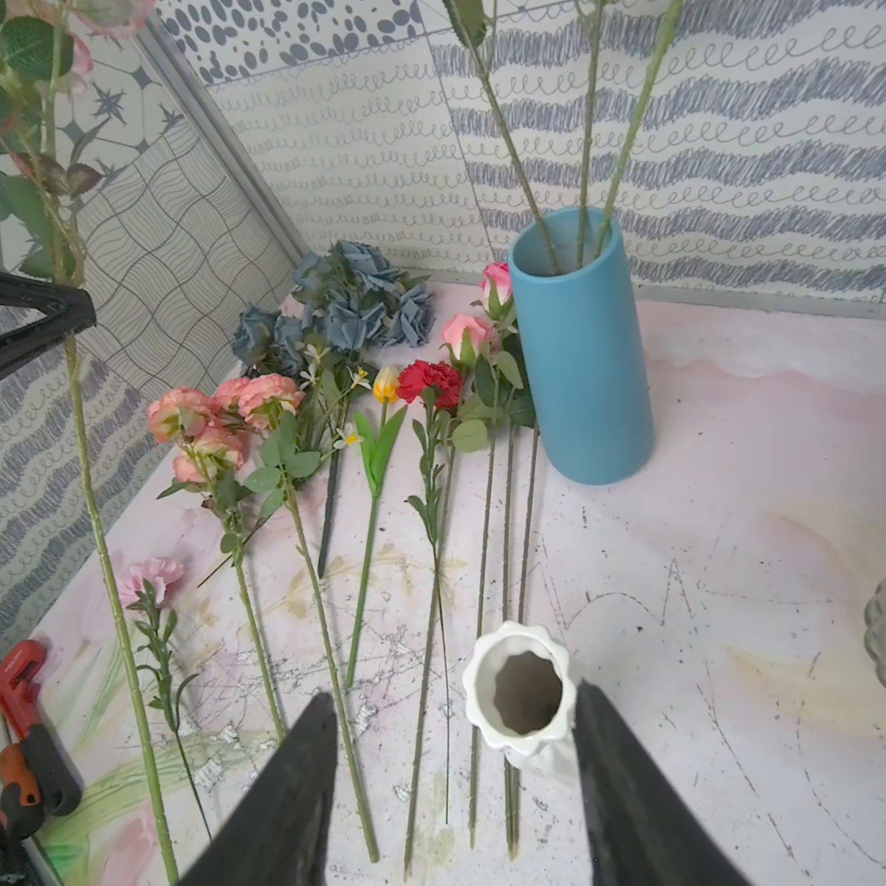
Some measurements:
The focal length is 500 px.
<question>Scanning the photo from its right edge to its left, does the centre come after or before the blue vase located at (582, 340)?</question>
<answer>after</answer>
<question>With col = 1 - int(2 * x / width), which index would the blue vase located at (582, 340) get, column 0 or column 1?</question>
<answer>column 0</answer>
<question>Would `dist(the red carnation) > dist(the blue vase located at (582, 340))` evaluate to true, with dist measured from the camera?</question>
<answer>yes</answer>
